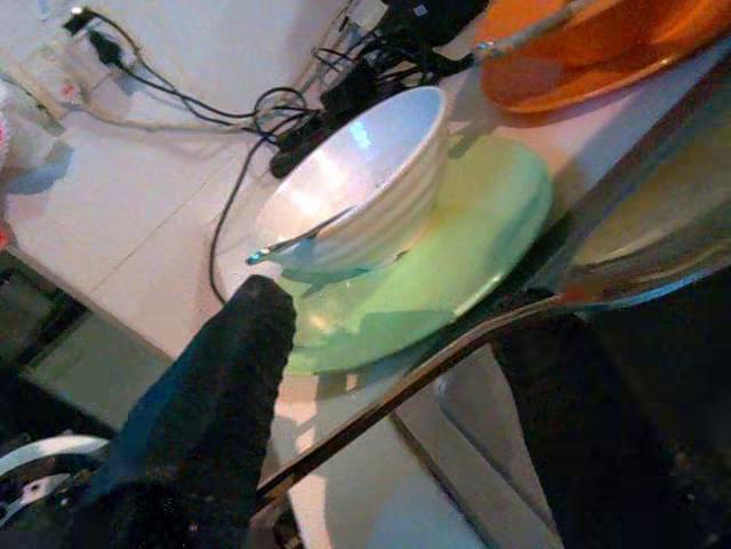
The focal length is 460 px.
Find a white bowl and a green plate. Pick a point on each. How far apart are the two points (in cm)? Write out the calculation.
White bowl: pixel (379, 166), depth ≈ 34.5 cm
Green plate: pixel (359, 317), depth ≈ 29.0 cm
Difference across the image ≈ 10.9 cm
Depth difference = 34.5 - 29.0 = 5.5 cm
Distance = sqrt(difference across the image^2 + depth difference^2) = sqrt(10.9^2 + 5.5^2) = 12.2 cm
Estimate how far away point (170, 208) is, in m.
0.748
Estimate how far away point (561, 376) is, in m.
0.075
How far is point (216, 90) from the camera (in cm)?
71.8
